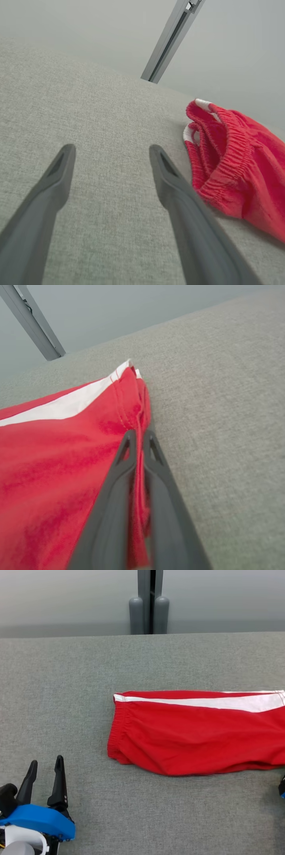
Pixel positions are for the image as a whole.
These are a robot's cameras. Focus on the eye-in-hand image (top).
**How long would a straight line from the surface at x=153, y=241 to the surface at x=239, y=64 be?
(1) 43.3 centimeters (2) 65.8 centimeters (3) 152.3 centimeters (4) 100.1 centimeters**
2

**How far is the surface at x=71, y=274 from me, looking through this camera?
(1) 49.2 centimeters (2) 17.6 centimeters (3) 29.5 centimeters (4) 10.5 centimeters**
4

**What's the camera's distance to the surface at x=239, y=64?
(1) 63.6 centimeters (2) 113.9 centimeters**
1

